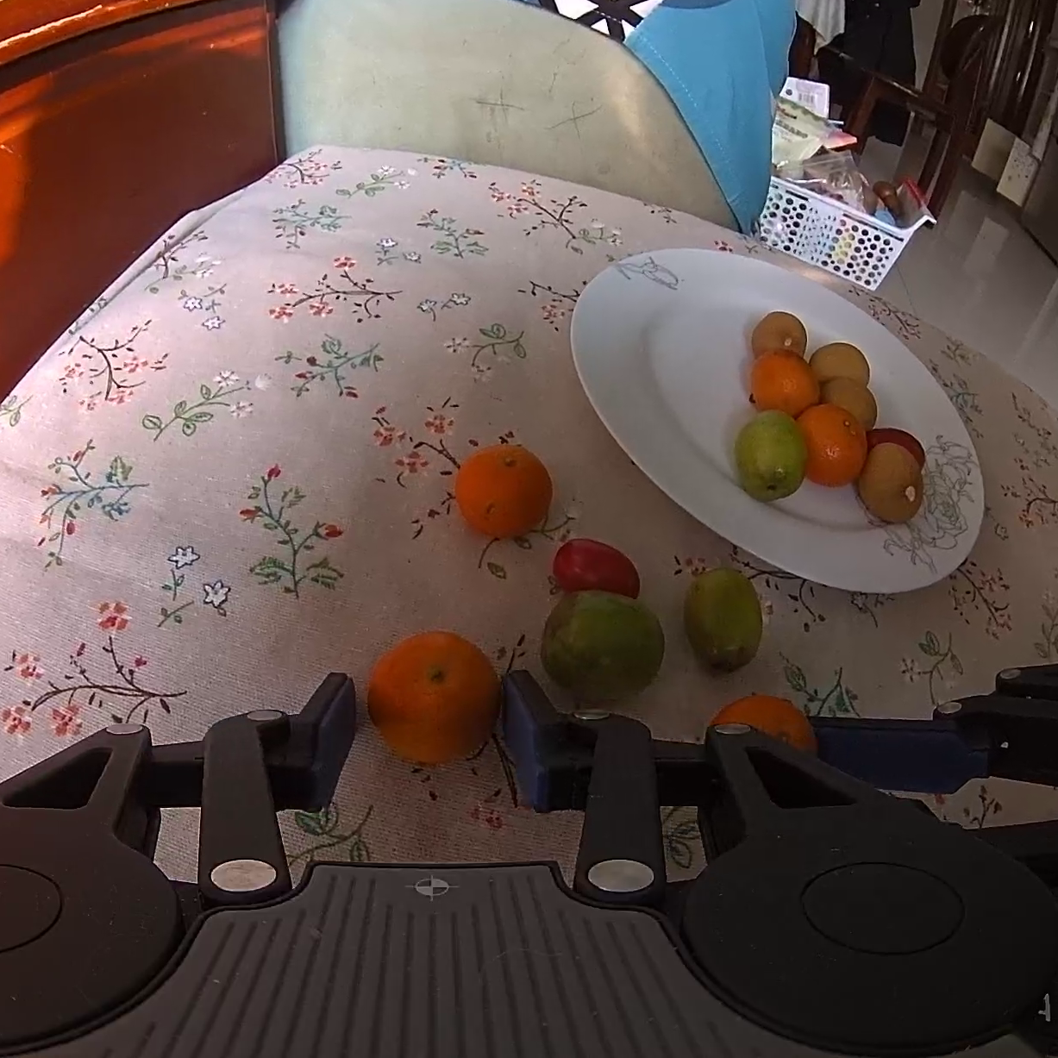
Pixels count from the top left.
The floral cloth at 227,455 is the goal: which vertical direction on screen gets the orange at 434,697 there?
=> up
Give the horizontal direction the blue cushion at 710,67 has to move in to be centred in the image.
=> left
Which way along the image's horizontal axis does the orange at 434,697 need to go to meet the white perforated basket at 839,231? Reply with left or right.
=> right
